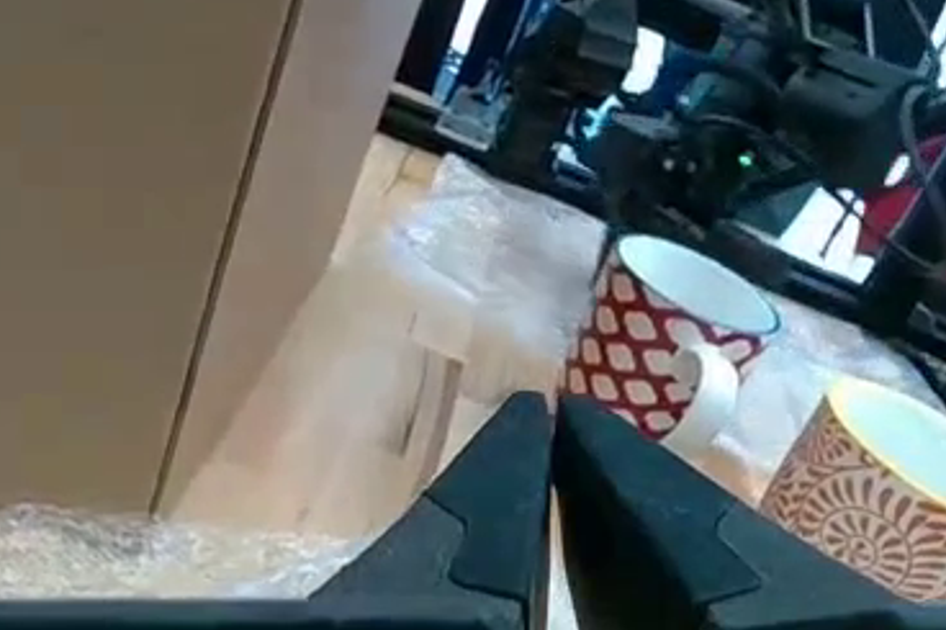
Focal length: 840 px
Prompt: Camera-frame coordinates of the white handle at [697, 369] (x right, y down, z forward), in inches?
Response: (3.6, 1.3, 13.6)

